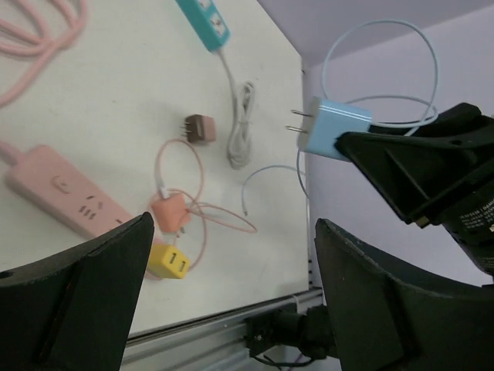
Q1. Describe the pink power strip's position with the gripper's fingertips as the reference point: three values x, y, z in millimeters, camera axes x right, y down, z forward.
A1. -181, -27, 127

